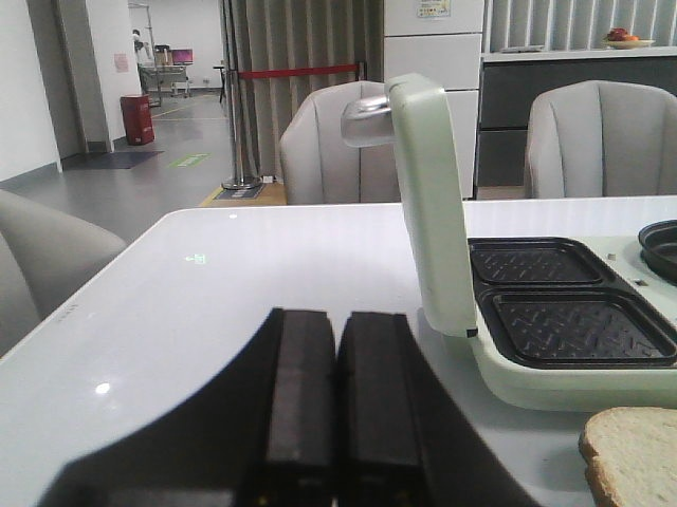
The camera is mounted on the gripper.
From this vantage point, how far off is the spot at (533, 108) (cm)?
133.9 centimetres
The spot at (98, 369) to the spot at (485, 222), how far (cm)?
59.0 centimetres
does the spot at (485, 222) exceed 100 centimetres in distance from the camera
nope
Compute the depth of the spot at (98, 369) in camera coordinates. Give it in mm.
482 millimetres
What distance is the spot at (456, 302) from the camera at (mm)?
349 millimetres
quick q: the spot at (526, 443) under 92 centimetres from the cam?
yep
